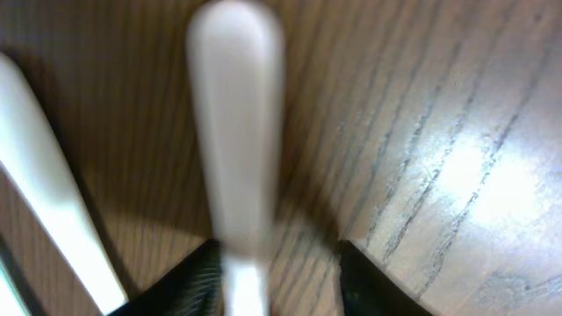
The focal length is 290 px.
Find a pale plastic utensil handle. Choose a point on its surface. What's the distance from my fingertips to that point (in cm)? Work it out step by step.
Where the fingertips would meet: pixel (277, 261), depth ~ 9.5 cm
Pale plastic utensil handle: pixel (32, 158), depth ~ 9.2 cm
Forward = object depth - fingertip depth = 9.2 - 9.5 = -0.3 cm
Right of the fingertips ~ -8.1 cm
Down from the fingertips ~ -3.4 cm
Straight-line distance = sqrt(forward**2 + right**2 + down**2) = sqrt((-0.3)**2 + (-8.1)**2 + (-3.4)**2) = 8.8 cm
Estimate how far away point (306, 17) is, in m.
0.073
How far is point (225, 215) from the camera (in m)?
0.099
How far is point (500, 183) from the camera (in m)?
0.085
